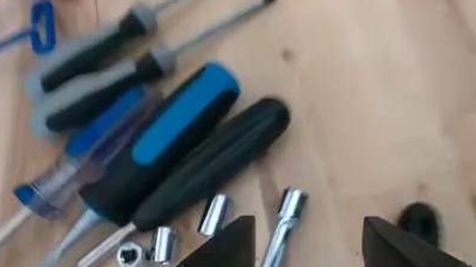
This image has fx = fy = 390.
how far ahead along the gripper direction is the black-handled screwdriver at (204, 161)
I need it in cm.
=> 12.2 centimetres
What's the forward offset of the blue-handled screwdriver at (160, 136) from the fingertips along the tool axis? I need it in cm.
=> 12.6 centimetres
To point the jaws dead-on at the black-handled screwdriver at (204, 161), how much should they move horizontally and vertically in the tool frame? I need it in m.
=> Left 0.053 metres, then down 0.025 metres
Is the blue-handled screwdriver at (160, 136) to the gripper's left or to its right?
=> Left
